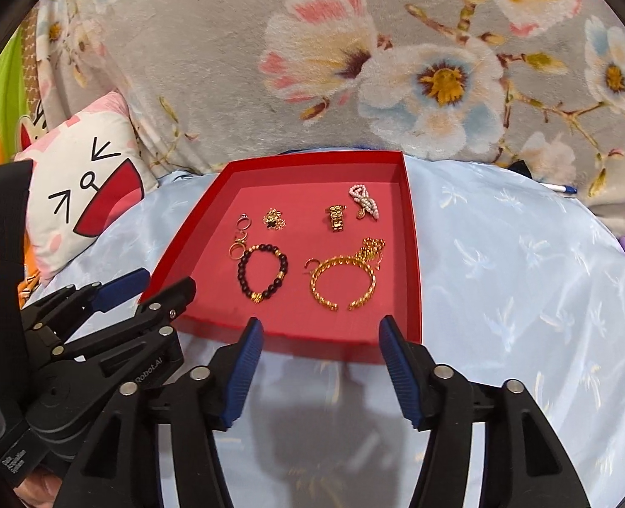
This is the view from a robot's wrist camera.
Who is nearer to the camera, the pale blue bedspread at pixel x=527, y=279 or pixel x=202, y=156? Tell me briefly.
the pale blue bedspread at pixel x=527, y=279

Who's farther from the camera here, pixel x=340, y=200 or pixel x=340, y=136? Tell me briefly.
Pixel x=340, y=136, I'd say.

Could you figure out which of pixel x=324, y=189 and pixel x=371, y=250 is farther away? Answer in a sentence.
Pixel x=324, y=189 is further away.

What distance separates pixel x=531, y=200 from the pale blue bedspread at pixel x=527, y=279? Answer in a sentence.
My estimate is 0.14 metres.

How far away from the viewer does pixel x=531, y=200 sit? Answer in a sentence.
I'd estimate 0.25 metres.

